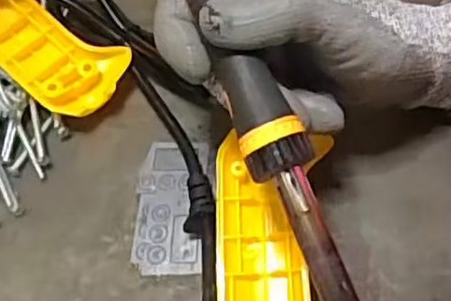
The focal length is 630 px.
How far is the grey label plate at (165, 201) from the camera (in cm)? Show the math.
Edge pixels: (165, 141), (165, 276)
Physical size ≈ 6.7 cm
Size in the image = 276 − 141 = 135 px
Distance from the camera = focal length × physical size ÷ size in the image = 630 × 6.7 ÷ 135 = 31.3 cm
